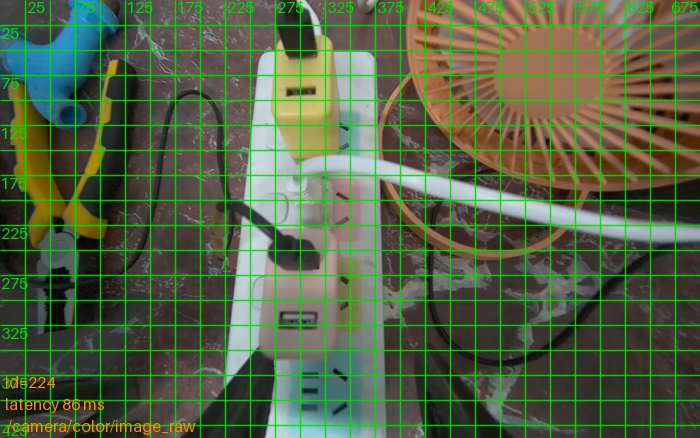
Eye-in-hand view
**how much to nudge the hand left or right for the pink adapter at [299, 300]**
left: 1.5 centimetres

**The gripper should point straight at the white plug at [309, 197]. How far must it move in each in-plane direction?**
left: 1.6 centimetres; up: 4.7 centimetres

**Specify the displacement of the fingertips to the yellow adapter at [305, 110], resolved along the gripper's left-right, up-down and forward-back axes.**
left: 1.7 centimetres; up: 7.9 centimetres; forward: 4.5 centimetres

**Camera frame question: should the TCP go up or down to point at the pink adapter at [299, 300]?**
up

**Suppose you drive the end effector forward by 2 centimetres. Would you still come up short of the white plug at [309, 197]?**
yep

